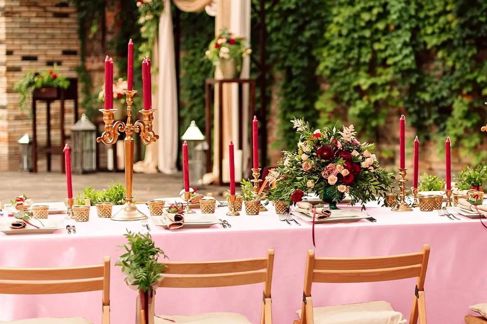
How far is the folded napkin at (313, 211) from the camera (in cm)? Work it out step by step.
Endpoints: (296, 206), (330, 215)
Actual size ≈ 14.5 cm
Apparent size = sqrt((330 - 296)^2 + (215 - 206)^2) = 35 px
Focal length ≈ 990 px
Distance = focal length * actual size / apparent size = 990 * 14.5 / 35 = 410.1 cm
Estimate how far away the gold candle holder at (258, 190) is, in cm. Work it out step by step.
Endpoints: (255, 168), (262, 211)
Actual size ≈ 19.4 cm
Apparent size = sqrt((262 - 255)^2 + (211 - 168)^2) = 44 px
Distance = focal length * actual size / apparent size = 990 * 19.4 / 44 = 436.5 cm
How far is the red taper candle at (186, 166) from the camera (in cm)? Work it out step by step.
Endpoints: (184, 141), (187, 192)
Actual size ≈ 22.1 cm
Apparent size = sqrt((187 - 184)^2 + (192 - 141)^2) = 51 px
Distance = focal length * actual size / apparent size = 990 * 22.1 / 51 = 429.0 cm
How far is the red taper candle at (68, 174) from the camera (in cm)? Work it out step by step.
Endpoints: (66, 143), (70, 199)
Actual size ≈ 23.1 cm
Apparent size = sqrt((70 - 66)^2 + (199 - 143)^2) = 56 px
Distance = focal length * actual size / apparent size = 990 * 23.1 / 56 = 408.4 cm
